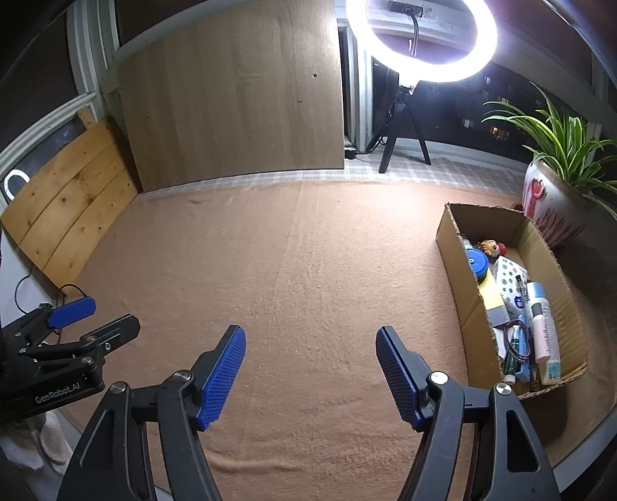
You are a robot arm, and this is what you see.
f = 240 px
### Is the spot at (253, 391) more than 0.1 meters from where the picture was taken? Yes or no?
Yes.

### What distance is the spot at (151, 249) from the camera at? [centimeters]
Approximately 37.2 centimeters.

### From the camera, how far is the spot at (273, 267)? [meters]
Approximately 0.316 meters.

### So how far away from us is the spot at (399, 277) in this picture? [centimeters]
Approximately 28.7 centimeters.

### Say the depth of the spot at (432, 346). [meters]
Approximately 0.225 meters.

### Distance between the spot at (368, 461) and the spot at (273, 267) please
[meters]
Approximately 0.258 meters.

